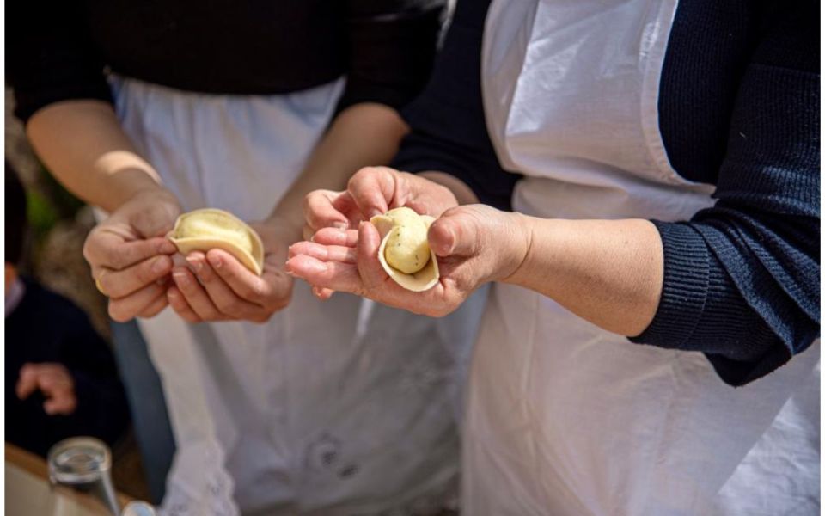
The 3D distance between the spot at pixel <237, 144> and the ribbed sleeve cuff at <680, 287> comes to 51.9 centimeters.
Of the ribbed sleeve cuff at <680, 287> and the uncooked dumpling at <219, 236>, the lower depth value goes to the ribbed sleeve cuff.
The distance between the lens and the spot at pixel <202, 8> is 119.9 centimeters.
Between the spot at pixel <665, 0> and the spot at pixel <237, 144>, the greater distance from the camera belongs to the spot at pixel <237, 144>.
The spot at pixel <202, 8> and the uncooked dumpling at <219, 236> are 23.7 centimeters apart.
